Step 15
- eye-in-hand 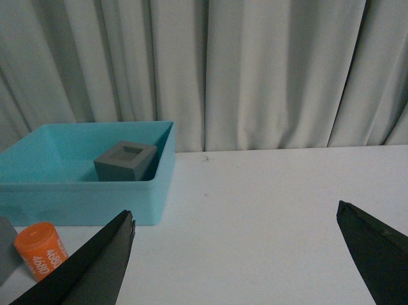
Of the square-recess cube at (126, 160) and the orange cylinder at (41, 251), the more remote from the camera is the square-recess cube.
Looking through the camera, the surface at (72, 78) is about 57.9 cm away.
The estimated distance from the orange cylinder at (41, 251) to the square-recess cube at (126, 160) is 21.6 cm.
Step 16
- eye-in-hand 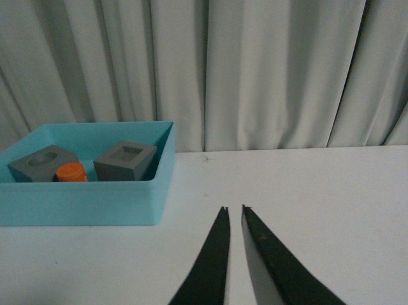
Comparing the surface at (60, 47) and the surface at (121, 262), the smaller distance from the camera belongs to the surface at (121, 262).
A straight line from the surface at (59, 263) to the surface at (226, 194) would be 31.4 cm long.
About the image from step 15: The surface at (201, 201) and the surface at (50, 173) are 37.7 cm apart.
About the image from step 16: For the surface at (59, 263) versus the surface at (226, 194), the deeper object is the surface at (226, 194).
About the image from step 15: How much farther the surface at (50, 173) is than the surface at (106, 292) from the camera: 52.2 cm.
